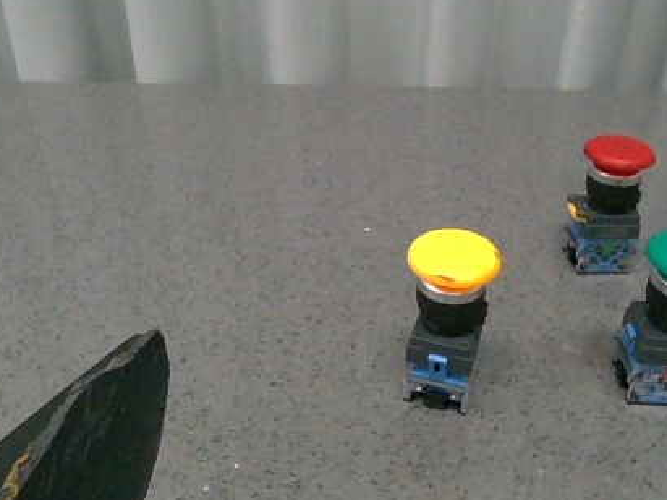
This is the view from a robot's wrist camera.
Question: Put a dot at the midpoint of the red button @ (617, 156) and the yellow cap @ (452, 258): is the yellow cap @ (452, 258) to the dot's left or right?
Answer: Left.

Question: Hand placement for shoving the red button @ (617, 156) toward the gripper: left or right side of it, from the camera's view?
Answer: Right.

